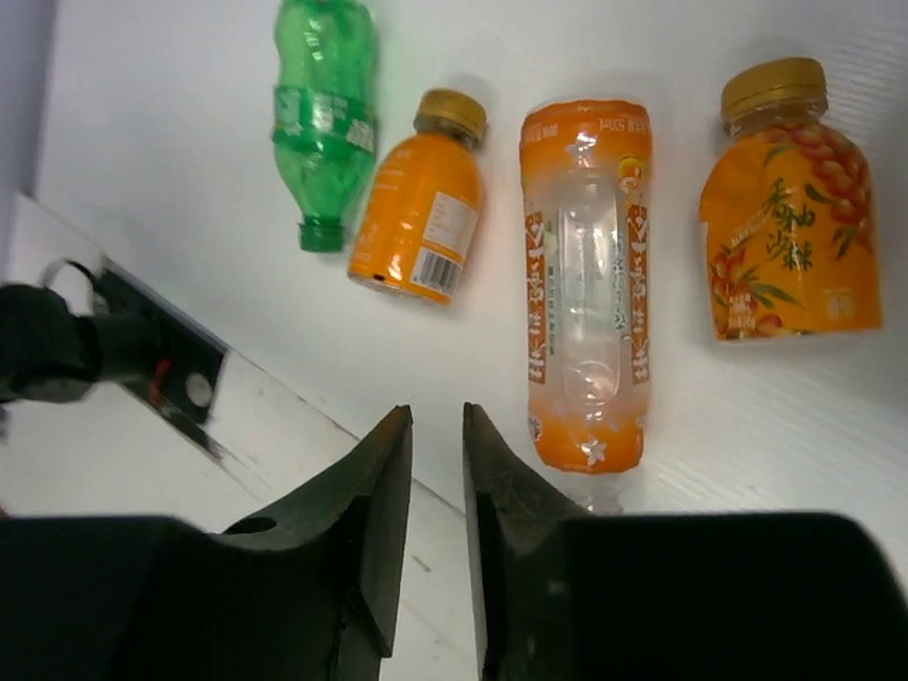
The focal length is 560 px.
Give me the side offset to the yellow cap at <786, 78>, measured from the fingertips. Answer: right: 6 inches
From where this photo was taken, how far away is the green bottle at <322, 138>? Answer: 13 inches
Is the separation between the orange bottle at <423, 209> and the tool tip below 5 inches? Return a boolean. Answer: false
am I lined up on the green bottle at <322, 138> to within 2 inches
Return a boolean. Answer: false
